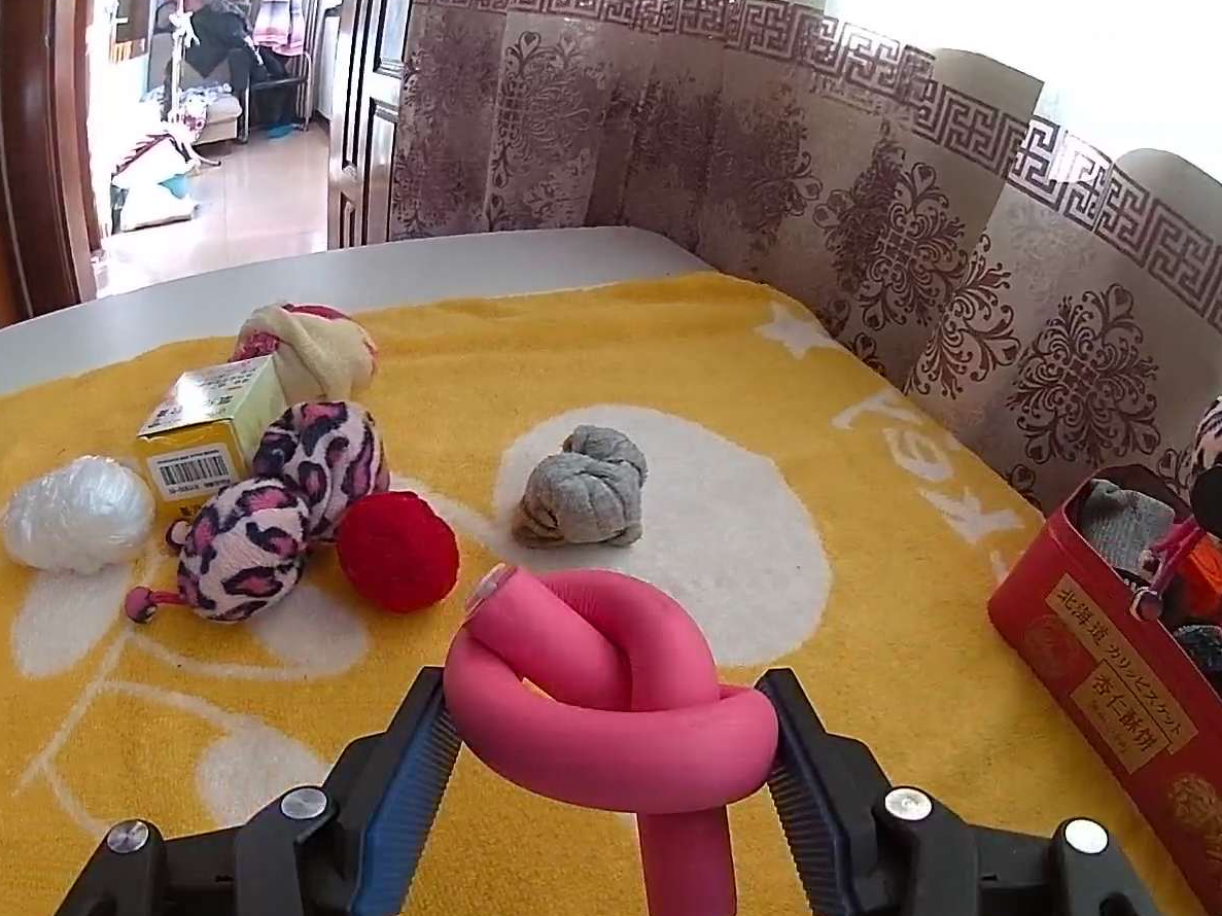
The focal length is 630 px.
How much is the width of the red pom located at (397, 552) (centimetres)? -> 4.0
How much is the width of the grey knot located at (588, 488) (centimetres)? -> 4.1
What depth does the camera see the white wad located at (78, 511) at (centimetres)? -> 16.2
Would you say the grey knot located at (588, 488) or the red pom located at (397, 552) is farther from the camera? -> grey knot
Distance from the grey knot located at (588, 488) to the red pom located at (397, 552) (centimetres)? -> 6.7
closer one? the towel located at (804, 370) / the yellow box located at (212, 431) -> yellow box
